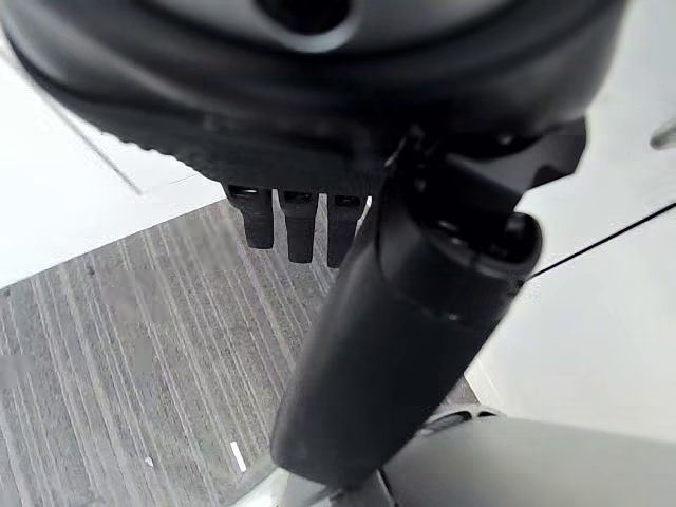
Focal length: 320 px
What's the distance from my viewpoint to the spot at (645, 241) in millimetres? Format: JSON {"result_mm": 198}
Quick one: depth of the spot at (499, 368) in millimetres? Format: JSON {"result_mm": 516}
Find the distance between the spot at (192, 181) and the camera. Report lengths in millimetres. Format: JSON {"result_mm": 613}
What depth would a depth sensor at the camera report for the spot at (157, 296) in millimetres? Format: JSON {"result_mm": 598}
